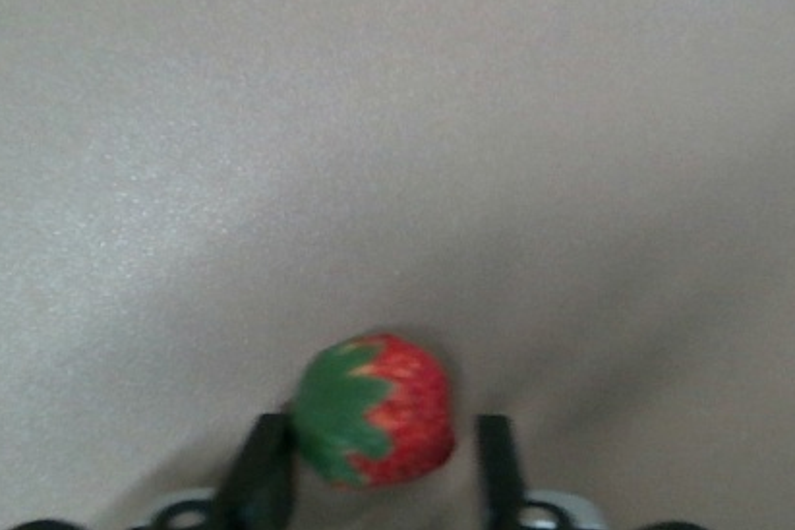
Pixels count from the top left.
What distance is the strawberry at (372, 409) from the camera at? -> 14.3 centimeters
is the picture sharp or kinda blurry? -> a bit blurry and grainy
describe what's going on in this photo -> a gripper with two dark fingers is positioned around a red and green strawberry. the strawberry is sitting on a plain greyish surface, with soft shadows and a bright patch of light on it.
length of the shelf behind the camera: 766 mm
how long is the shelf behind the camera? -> the shelf behind the camera is 766 mm long.
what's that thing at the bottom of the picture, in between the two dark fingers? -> it's a strawberry, and it looks like it could be a fake one.
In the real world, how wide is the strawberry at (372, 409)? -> 3.2 centimeters
